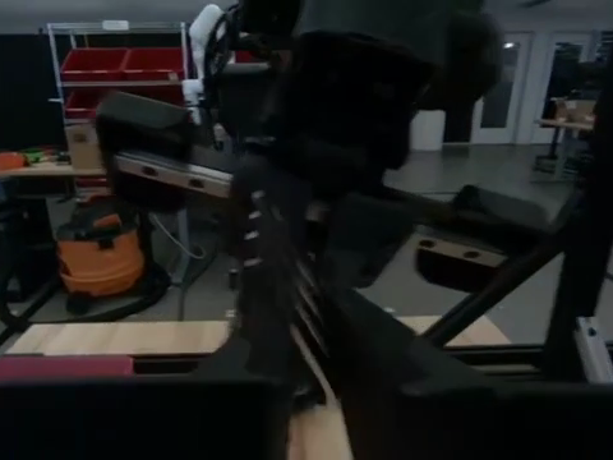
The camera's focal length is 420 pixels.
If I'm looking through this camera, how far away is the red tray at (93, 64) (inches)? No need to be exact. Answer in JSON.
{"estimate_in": 141}
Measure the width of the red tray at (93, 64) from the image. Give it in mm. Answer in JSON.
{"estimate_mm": 286}
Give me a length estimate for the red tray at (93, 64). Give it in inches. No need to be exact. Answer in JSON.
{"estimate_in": 21}
